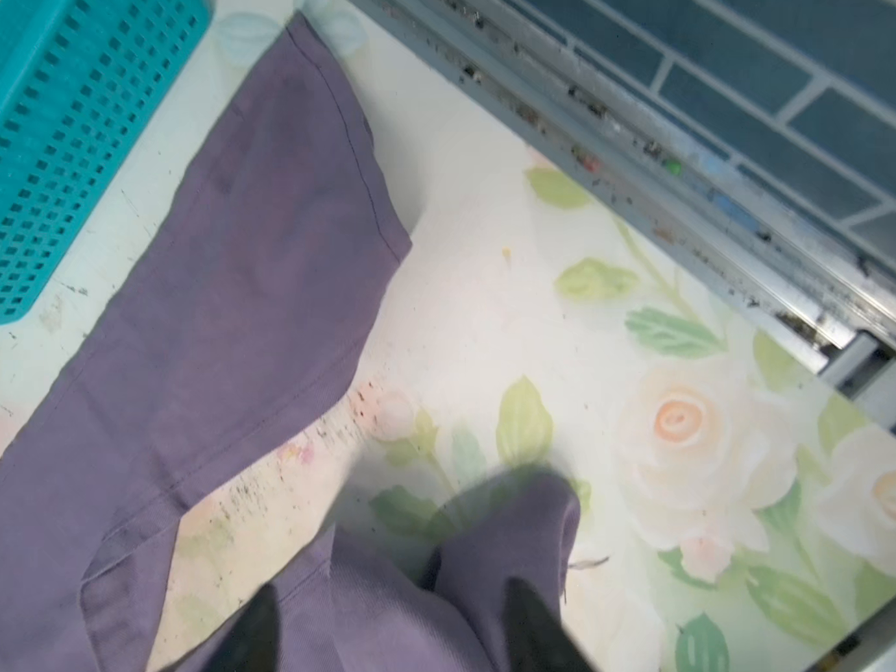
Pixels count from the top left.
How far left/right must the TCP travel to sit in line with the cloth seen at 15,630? Left by 30 cm
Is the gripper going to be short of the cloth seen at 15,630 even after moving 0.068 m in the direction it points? Yes
